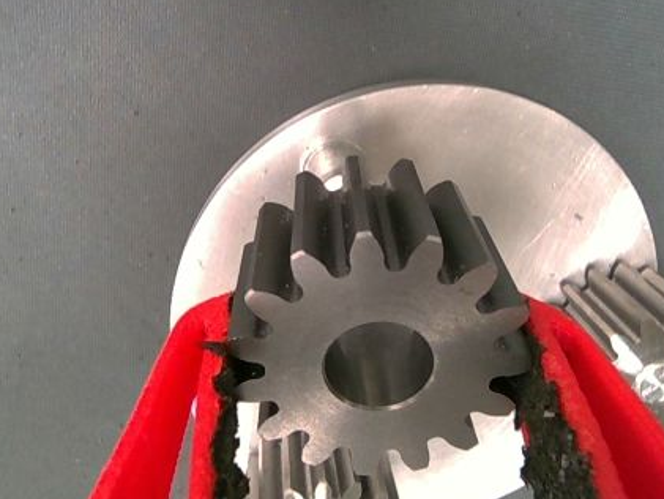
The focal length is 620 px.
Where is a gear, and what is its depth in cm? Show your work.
Location: (382, 311)
Edges: (232, 315), (525, 315)
Size in pixels = 525 - 232 = 293 px
Real size ~ 3.9 cm
Distance from the camera = focal length * real size / size in pixels = 620 * 3.9 / 293 = 8.3 cm
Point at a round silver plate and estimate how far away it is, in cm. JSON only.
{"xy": [560, 206], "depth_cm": 16.6}
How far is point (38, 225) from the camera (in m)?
0.163
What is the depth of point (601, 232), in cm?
16.9
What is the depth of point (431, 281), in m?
0.078
